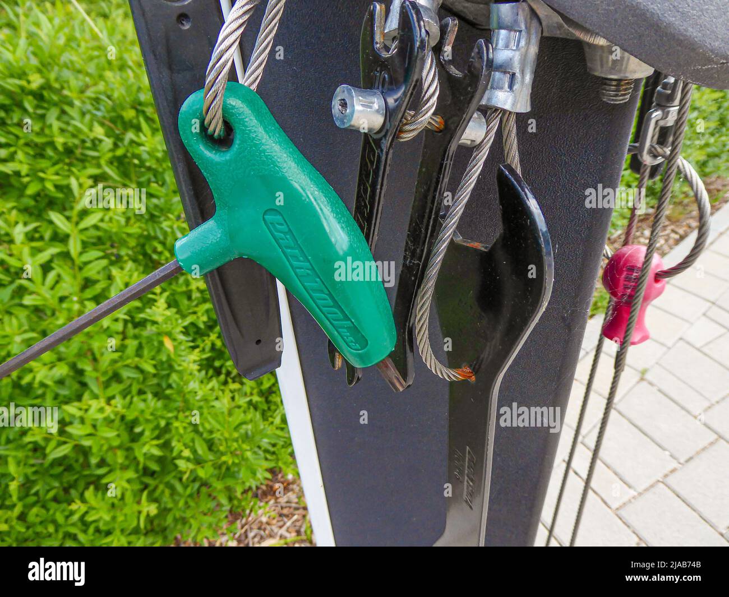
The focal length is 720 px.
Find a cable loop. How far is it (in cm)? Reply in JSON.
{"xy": [439, 256], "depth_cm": 24.6}
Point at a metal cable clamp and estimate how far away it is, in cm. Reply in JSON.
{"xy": [658, 121], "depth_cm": 27.0}
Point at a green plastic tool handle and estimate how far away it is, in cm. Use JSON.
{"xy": [284, 225], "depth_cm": 23.6}
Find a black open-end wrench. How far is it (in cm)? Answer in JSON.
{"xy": [496, 334], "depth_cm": 26.0}
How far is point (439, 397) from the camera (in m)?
0.384
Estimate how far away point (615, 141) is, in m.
0.264
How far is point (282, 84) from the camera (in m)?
0.311
